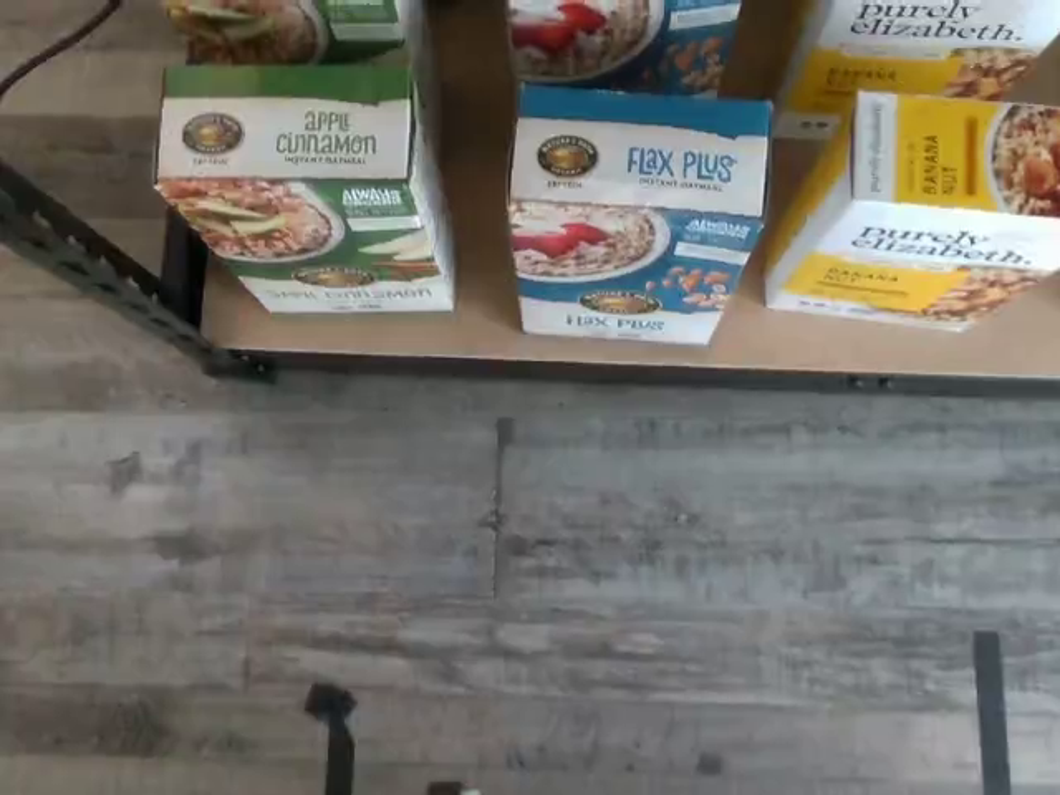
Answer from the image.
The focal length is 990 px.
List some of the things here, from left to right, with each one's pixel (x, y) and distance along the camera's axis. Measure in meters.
- green oatmeal box: [318, 187], 0.486 m
- blue oatmeal box: [635, 216], 0.488 m
- blue oatmeal box: [668, 47], 0.567 m
- yellow and white box: [920, 211], 0.484 m
- yellow and white box: [959, 48], 0.562 m

